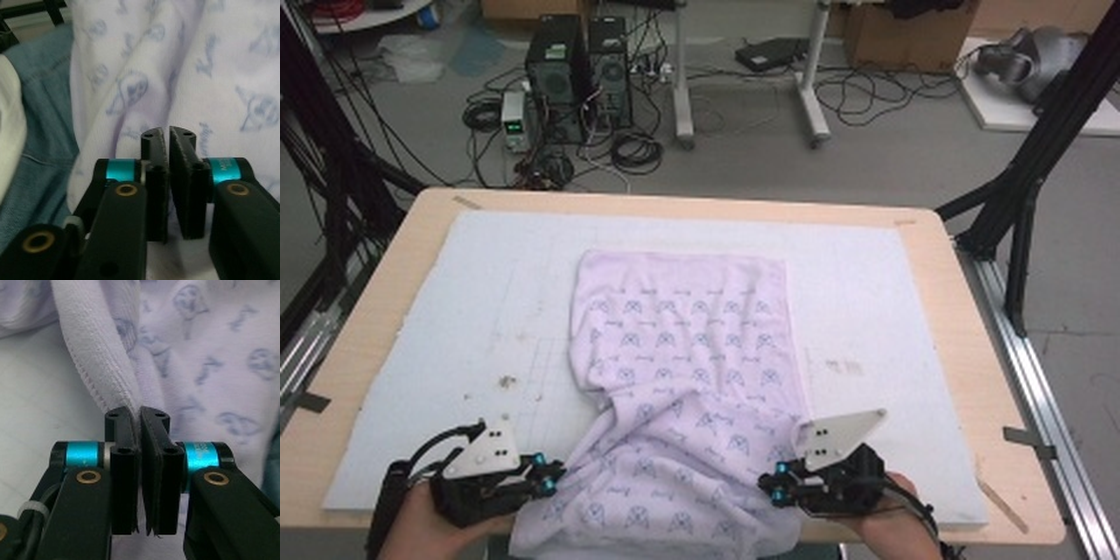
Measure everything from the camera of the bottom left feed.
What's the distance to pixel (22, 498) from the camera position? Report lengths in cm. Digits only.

12.1

